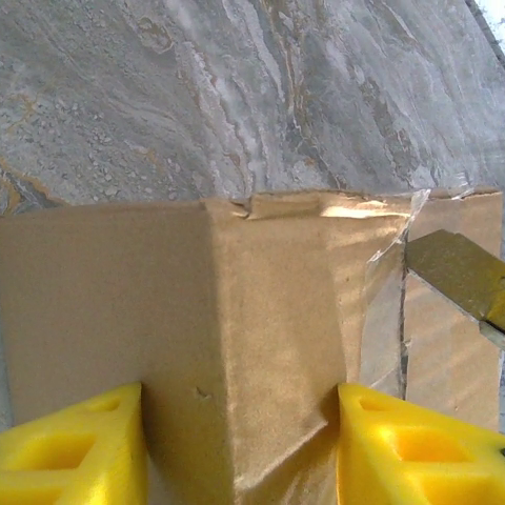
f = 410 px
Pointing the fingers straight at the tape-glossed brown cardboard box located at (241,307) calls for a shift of 1 millimeter to the right and 32 millimeters up.
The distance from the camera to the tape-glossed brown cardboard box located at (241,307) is 72 millimeters.
